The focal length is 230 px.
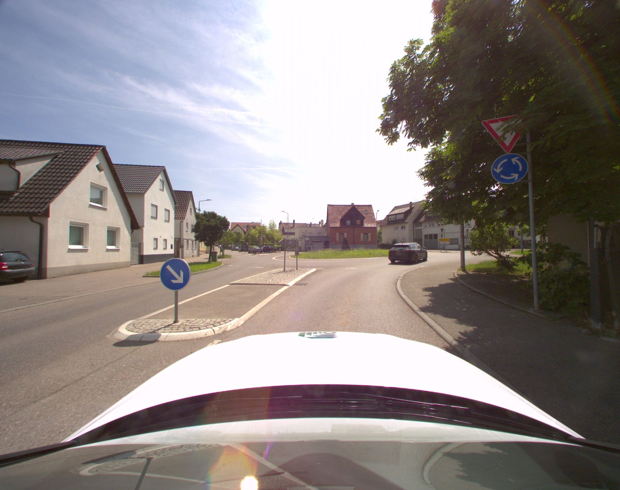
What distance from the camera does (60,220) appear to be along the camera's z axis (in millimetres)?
11604

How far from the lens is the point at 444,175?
556 cm

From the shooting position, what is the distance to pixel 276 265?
666 inches

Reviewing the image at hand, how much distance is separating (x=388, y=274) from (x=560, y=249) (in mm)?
6503

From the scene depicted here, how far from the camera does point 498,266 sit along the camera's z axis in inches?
394

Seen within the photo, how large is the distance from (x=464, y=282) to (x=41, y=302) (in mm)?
12234

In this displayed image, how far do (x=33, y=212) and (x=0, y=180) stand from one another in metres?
2.74

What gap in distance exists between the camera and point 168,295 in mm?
7301

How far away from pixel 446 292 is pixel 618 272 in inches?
121

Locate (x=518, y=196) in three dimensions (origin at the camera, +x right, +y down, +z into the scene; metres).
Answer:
(5.18, -1.17, 5.89)

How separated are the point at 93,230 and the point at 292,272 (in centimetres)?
1235

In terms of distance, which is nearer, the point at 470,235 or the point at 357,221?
the point at 470,235

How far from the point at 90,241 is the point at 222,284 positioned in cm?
1048

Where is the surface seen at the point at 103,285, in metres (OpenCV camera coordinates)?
(-8.16, 1.60, 8.99)

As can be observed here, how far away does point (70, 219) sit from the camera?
479 inches

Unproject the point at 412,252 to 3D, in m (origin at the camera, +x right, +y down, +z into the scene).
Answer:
(6.55, 0.61, 15.56)

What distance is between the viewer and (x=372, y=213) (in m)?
48.6

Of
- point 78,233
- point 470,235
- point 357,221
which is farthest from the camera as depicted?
point 357,221

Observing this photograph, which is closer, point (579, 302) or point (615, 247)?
point (615, 247)

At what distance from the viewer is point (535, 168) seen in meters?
4.90

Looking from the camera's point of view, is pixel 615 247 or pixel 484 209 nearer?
pixel 615 247

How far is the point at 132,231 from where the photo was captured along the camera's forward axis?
19.2m

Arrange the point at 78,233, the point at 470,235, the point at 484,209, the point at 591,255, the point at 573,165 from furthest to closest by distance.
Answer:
the point at 78,233 → the point at 470,235 → the point at 484,209 → the point at 573,165 → the point at 591,255
